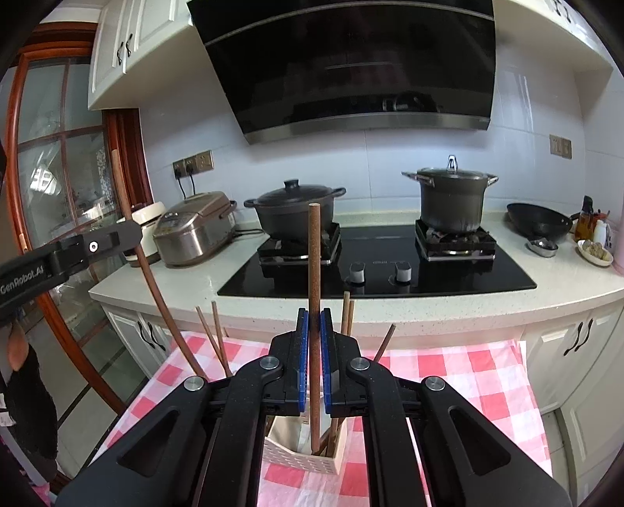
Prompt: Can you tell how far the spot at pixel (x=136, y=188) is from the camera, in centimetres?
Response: 106.3 centimetres

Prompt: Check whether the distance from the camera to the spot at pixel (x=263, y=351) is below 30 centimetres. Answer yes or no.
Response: no

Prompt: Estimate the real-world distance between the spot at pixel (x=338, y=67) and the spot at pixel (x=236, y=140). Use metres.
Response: 0.547 metres

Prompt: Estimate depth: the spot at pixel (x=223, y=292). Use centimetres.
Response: 57.5 centimetres

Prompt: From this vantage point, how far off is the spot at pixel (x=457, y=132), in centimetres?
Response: 71.3 centimetres

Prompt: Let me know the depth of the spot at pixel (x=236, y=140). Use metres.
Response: 0.913 metres

